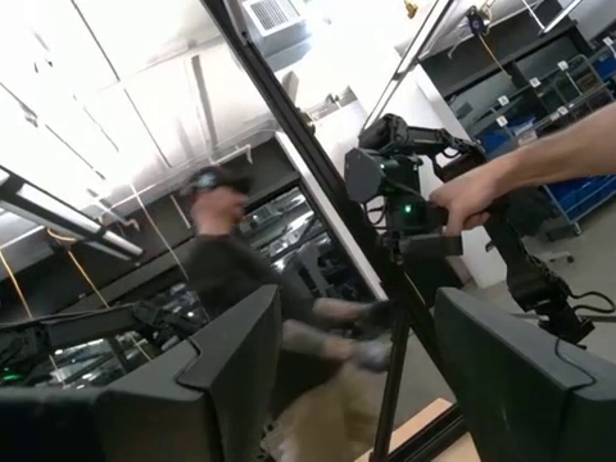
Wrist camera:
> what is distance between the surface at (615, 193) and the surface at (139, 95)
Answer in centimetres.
Looks like 536.9 centimetres.
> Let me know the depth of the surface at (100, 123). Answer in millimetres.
3569 millimetres.
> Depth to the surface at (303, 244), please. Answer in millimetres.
Depth: 5284 millimetres.
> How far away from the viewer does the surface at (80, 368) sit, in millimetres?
4711 millimetres.
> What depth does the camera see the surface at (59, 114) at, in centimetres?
I'd estimate 324.3 centimetres.
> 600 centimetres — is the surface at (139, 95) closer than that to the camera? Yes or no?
yes
